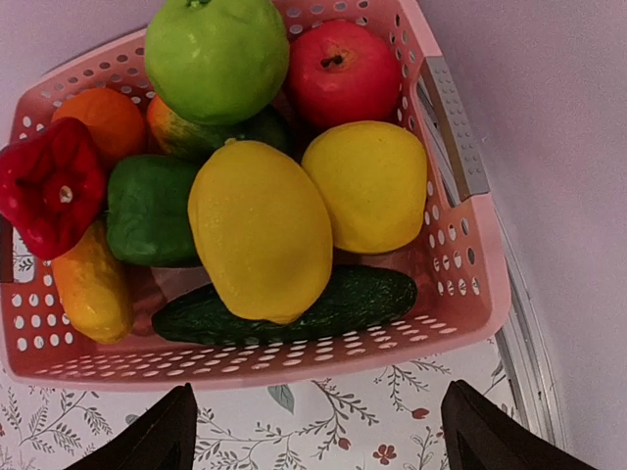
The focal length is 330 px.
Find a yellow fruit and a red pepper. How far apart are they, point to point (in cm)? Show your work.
Yellow fruit: at (260, 222), depth ~ 12.3 cm
Red pepper: at (53, 176), depth ~ 13.4 cm
Gap across the image ~ 11.7 cm
Depth gap = 13.4 - 12.3 = 1.1 cm
Straight-line distance = sqrt(gap across the image**2 + depth gap**2) = sqrt(11.7**2 + 1.1**2) = 11.8 cm
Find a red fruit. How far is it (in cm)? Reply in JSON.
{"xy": [345, 77], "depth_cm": 16.9}
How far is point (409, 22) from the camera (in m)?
0.159
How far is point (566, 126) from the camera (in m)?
0.151
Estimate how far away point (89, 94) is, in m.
0.175
